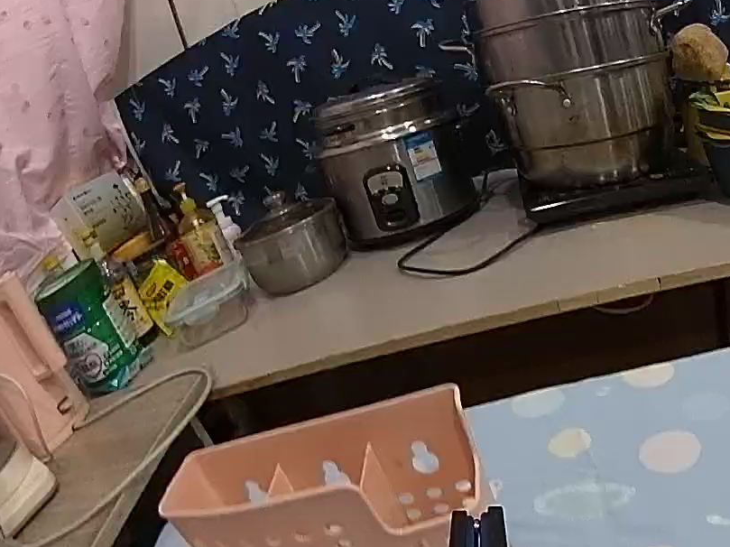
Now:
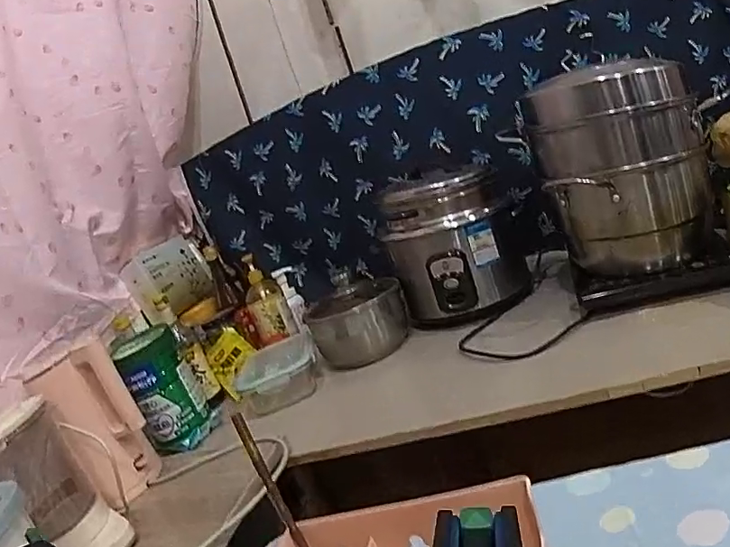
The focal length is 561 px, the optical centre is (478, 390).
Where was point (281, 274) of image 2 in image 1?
[217, 203]
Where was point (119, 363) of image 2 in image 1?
[42, 302]
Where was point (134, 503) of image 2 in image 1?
[60, 449]
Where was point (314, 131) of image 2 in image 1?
[250, 53]
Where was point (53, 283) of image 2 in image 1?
out of view
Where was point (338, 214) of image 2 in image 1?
[276, 138]
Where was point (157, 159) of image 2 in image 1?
[88, 92]
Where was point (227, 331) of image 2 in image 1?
[159, 264]
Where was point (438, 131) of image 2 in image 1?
[379, 46]
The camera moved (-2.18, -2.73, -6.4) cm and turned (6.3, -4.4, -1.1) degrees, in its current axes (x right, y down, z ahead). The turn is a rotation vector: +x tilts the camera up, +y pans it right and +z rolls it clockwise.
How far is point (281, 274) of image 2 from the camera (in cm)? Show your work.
Match in image 1: (217, 203)
Lens distortion: too large to triangulate
Depth ~ 121.2 cm
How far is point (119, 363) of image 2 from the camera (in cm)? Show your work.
Match in image 1: (42, 302)
Lens distortion: too large to triangulate
Depth ~ 79.4 cm
